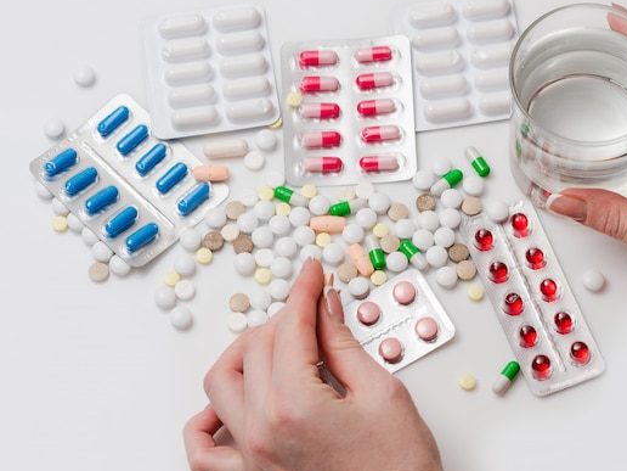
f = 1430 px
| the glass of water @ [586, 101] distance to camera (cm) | 69 |
